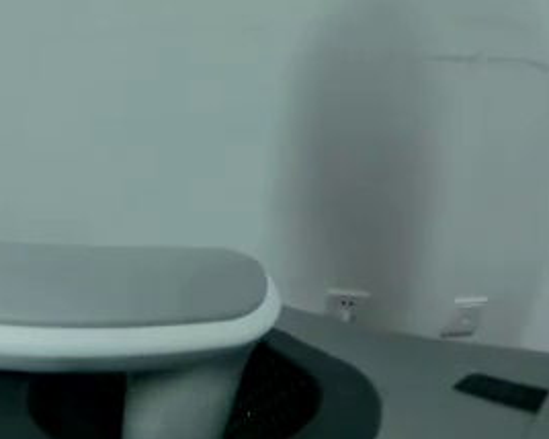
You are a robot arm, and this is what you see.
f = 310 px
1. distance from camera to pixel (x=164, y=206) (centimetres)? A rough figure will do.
I'd say 63 centimetres.
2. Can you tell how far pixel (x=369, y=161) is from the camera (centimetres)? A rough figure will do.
Its depth is about 59 centimetres.
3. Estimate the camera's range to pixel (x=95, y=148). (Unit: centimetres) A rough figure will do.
It's about 59 centimetres away.
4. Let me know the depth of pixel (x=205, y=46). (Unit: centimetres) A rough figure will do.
I'd estimate 51 centimetres.
